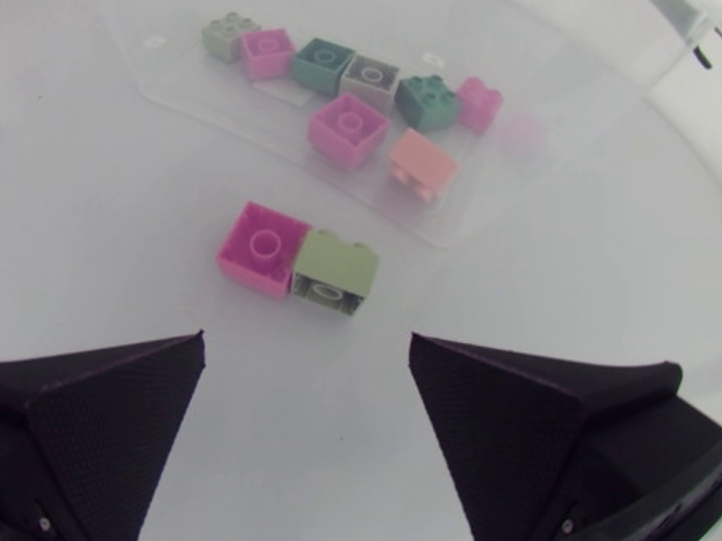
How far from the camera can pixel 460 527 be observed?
5.52 inches

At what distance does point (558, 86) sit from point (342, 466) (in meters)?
0.38

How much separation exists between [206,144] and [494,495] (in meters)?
0.21

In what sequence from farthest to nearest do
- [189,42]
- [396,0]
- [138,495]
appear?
[396,0]
[189,42]
[138,495]

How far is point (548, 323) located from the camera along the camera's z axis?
0.625 feet

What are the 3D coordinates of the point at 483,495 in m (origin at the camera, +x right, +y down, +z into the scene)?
(0.029, 0.051, 0.068)

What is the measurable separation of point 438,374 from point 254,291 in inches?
3.95

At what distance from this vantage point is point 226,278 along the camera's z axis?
0.532 feet

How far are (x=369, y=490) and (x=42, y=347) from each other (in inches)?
6.79

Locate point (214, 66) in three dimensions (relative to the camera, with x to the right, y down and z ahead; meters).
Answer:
(-0.100, -0.146, 0.213)

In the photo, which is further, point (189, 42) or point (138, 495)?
point (189, 42)

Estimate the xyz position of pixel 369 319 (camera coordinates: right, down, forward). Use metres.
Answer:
(0.004, 0.023, 0.170)

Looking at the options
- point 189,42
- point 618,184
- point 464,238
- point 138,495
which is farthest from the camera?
point 618,184

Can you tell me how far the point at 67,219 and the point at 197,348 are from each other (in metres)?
0.14

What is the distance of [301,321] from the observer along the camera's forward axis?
0.16m

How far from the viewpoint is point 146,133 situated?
0.18 metres

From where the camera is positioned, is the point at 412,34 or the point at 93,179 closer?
the point at 93,179

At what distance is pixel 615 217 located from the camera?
0.24 m

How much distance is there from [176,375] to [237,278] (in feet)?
0.24

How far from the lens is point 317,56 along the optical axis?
204 millimetres

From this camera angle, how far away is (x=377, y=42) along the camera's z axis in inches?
10.13

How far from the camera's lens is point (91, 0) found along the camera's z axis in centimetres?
23.5

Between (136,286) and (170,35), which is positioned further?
(170,35)
